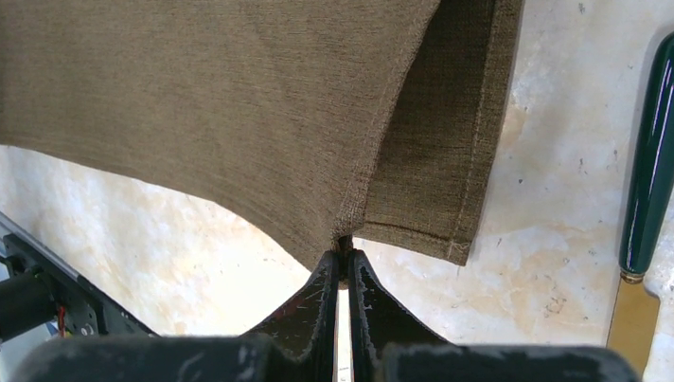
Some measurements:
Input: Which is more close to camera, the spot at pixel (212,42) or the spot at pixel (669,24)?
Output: spot at pixel (669,24)
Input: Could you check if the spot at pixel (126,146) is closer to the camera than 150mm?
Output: nope
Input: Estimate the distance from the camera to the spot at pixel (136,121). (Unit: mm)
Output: 292
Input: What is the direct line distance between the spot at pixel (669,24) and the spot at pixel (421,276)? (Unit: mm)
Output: 140
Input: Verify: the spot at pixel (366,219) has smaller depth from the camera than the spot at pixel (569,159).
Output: nope
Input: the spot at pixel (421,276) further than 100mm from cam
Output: yep
